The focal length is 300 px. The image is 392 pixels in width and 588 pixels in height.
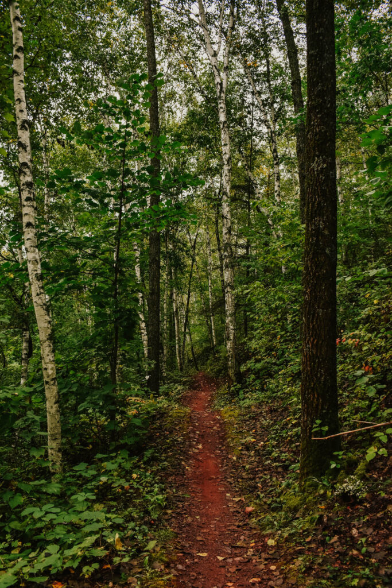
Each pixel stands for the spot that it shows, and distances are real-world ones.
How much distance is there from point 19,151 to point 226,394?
35.2 ft

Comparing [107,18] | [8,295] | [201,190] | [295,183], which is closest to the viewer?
[8,295]

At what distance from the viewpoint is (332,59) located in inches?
155

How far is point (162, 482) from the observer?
5.39 m

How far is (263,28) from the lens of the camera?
48.3 feet

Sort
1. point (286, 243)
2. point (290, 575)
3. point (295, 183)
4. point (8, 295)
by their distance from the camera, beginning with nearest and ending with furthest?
point (290, 575) < point (286, 243) < point (8, 295) < point (295, 183)

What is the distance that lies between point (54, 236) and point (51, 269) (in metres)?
0.52

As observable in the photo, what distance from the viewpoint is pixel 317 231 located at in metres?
4.07

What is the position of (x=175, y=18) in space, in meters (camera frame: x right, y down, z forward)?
(-0.93, -12.71, 13.65)

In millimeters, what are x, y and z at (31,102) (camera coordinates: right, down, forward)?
(-5253, -6125, 9453)

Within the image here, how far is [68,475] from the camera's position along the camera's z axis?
4.43 metres

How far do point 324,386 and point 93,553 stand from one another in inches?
127

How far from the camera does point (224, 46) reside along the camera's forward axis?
12617 millimetres

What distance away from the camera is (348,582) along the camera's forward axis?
101 inches

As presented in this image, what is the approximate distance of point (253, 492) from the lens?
5129 millimetres

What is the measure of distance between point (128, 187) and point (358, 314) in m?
5.94

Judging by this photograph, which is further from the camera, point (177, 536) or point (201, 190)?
point (201, 190)

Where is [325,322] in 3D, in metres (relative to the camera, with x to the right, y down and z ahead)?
(1.75, 0.39, 4.00)

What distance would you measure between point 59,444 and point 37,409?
4.35 feet

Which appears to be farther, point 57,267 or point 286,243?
point 286,243

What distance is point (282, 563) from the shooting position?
3.25 m

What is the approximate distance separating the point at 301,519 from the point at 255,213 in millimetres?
14743

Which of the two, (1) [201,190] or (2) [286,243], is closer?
(2) [286,243]
